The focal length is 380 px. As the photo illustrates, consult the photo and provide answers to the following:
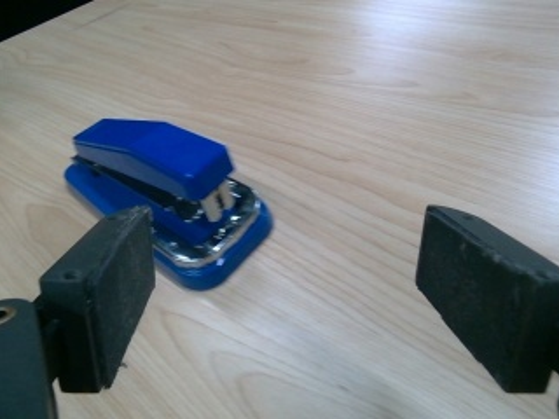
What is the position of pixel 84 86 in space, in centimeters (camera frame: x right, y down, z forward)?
(-17.5, -11.1, 32.8)

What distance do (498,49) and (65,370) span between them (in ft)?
1.088

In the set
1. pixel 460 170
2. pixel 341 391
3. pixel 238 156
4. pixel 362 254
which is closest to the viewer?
pixel 341 391

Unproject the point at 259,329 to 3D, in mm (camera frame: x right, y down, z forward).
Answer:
(-8, 49, 154)

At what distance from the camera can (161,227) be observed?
0.177m

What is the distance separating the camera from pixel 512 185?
7.65 inches

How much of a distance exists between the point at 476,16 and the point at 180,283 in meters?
0.329

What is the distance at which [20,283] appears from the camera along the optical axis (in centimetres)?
18.3

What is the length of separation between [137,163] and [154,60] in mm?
230

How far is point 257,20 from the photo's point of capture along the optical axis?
1.260ft

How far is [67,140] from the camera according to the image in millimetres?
270

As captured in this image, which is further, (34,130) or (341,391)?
(34,130)

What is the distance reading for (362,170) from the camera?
21.3 centimetres

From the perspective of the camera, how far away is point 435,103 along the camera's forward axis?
249 mm

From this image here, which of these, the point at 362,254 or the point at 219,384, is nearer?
the point at 219,384

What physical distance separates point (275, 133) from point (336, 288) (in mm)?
119

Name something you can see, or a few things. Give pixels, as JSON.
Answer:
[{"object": "stapler", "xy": [165, 194]}]

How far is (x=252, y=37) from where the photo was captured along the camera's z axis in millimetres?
355
